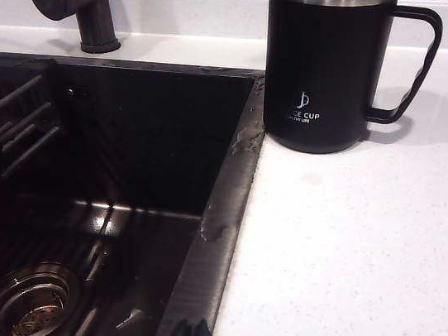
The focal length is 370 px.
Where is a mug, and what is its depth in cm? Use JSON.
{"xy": [328, 37], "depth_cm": 23.7}
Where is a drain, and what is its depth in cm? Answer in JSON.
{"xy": [34, 298], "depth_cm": 44.5}
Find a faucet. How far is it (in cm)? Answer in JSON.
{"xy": [91, 7], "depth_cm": 44.3}
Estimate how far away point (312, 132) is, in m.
0.278
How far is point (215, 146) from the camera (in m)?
0.449
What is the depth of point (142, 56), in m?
0.462
